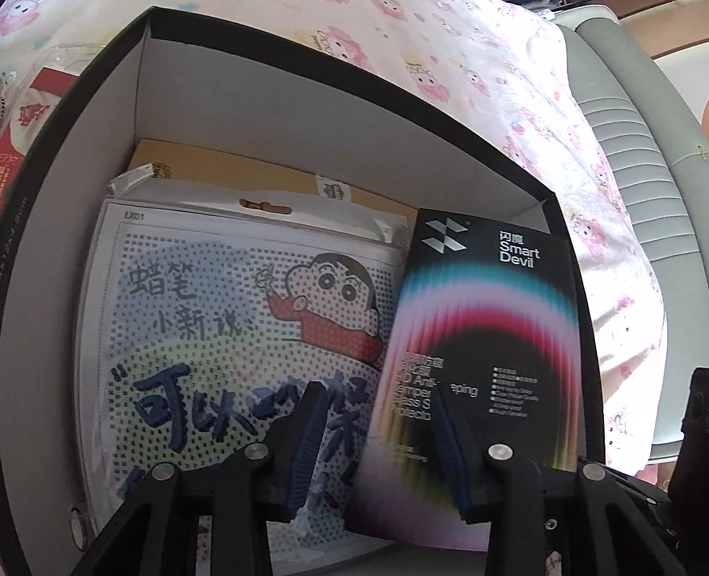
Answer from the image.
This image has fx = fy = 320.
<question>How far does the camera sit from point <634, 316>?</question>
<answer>36.8 cm.</answer>
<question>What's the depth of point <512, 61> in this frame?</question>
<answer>59.9 cm.</answer>
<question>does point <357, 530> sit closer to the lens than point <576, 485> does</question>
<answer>No.</answer>
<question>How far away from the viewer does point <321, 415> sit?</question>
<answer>10.3 cm.</answer>
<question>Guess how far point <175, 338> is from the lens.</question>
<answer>11.2 cm.</answer>
